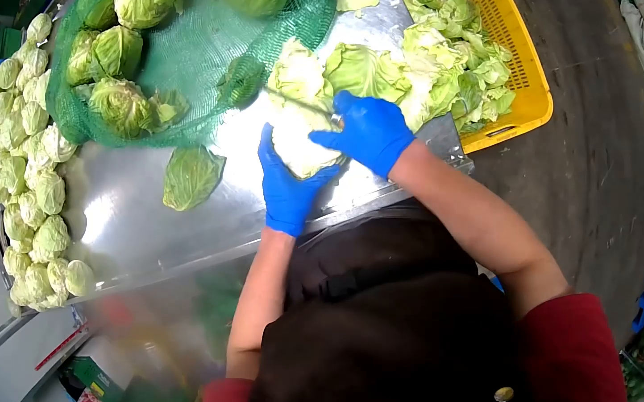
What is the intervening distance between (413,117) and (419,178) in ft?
0.56

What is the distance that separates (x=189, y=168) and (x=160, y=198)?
0.14 metres

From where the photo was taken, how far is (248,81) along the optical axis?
1.410 feet

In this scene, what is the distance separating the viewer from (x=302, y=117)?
36.4 centimetres

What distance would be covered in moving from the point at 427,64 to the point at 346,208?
0.918 ft

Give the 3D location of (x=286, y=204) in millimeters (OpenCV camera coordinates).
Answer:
(-49, 6, 380)

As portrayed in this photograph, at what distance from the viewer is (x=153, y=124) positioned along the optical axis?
47.4 centimetres

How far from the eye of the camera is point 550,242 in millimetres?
1322

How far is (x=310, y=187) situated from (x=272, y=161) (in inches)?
2.50

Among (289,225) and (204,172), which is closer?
(289,225)

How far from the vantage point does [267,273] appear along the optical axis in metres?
0.37

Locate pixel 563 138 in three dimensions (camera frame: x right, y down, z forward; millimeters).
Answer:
(1370, -346, 1089)

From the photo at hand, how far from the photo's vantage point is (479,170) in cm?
121.6

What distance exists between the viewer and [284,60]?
1.306 ft

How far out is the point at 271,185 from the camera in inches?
15.21

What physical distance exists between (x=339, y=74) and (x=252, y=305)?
1.307ft

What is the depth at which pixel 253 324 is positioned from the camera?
1.127ft

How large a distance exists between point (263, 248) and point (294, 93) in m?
0.25

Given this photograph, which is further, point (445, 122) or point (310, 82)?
point (445, 122)

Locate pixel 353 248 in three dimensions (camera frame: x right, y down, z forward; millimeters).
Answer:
(44, 66, 382)
